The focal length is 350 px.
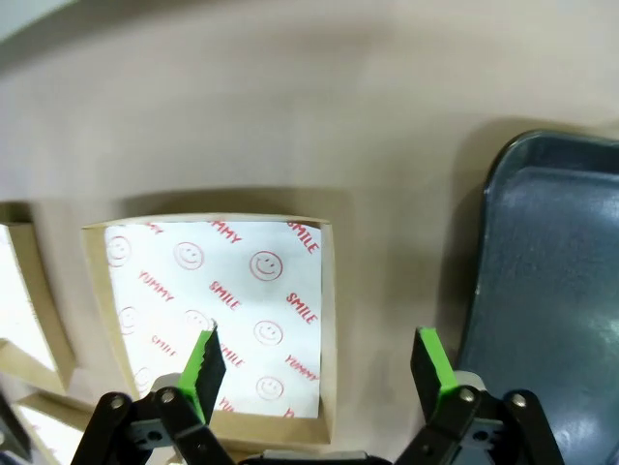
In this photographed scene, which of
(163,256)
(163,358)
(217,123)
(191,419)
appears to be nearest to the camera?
(191,419)

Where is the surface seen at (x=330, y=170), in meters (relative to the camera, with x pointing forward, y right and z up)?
(0.166, 0.008, 0.033)

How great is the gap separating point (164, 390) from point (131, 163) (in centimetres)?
13.0

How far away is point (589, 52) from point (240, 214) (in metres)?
0.210

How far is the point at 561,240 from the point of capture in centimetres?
16.3

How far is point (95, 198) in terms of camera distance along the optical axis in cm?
17.9

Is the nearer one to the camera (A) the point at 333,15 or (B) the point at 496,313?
(A) the point at 333,15

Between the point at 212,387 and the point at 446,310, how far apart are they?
134mm

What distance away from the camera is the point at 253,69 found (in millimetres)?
151

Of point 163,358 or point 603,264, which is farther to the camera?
point 163,358

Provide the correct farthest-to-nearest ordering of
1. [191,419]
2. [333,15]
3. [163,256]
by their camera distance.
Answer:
[163,256] → [333,15] → [191,419]

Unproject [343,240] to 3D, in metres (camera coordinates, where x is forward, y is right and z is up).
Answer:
(0.178, 0.015, 0.000)

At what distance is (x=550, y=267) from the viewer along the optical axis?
16.8 centimetres

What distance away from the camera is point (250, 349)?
0.667ft

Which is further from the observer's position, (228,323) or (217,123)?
(228,323)

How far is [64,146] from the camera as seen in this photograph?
169 mm

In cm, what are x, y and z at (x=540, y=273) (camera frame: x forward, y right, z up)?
(17.0, 12.8, -1.9)

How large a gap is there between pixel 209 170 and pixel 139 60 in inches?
2.86

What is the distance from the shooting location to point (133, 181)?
174mm

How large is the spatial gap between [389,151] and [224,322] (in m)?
0.131

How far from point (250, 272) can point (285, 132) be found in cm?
7.6

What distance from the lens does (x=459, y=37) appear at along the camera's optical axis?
13.8 cm

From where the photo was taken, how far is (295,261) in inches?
7.14
